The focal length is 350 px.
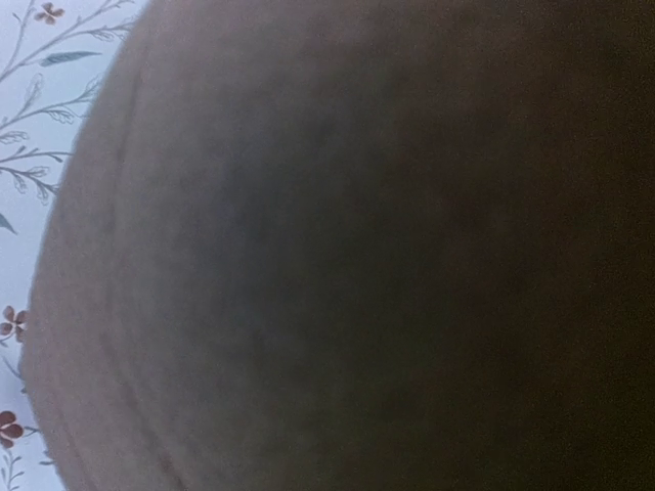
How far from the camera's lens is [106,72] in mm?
128

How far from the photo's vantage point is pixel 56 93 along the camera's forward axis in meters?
0.112

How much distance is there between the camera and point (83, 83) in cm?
12.0

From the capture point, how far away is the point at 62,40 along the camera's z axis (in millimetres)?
111

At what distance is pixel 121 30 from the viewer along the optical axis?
13.0cm

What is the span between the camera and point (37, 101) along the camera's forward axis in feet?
0.348
